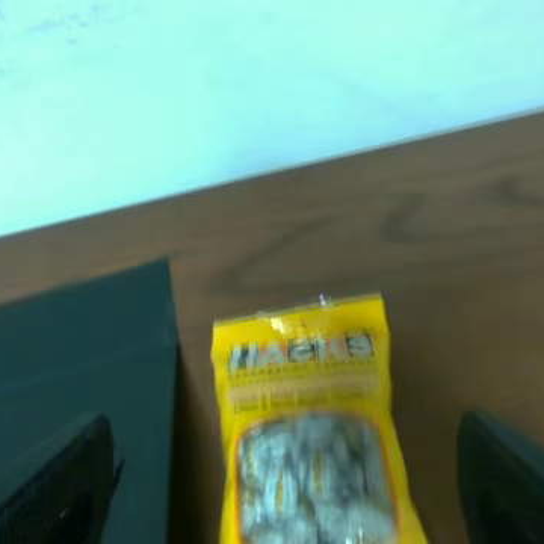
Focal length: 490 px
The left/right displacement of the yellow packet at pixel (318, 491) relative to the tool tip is twenty millimetres right.
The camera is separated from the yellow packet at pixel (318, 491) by two hundred forty-seven millimetres.
